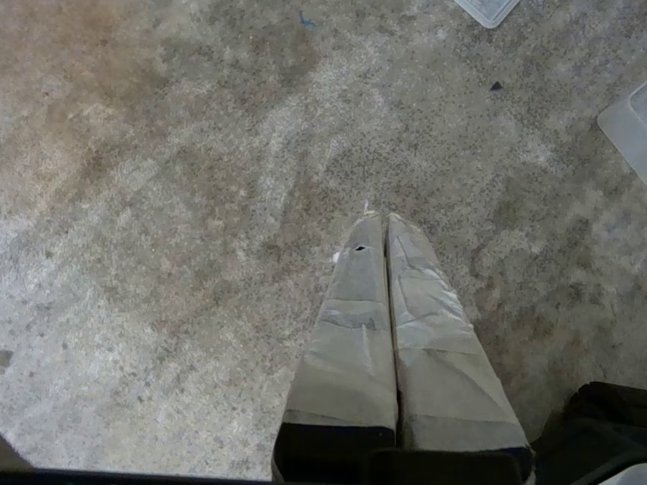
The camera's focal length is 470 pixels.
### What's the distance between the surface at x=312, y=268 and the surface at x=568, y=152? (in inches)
14

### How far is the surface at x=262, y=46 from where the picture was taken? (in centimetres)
56

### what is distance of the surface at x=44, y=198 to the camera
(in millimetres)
566

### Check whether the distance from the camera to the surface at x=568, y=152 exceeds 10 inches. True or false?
true

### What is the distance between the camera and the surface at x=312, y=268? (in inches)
22

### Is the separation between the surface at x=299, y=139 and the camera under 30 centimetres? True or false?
false

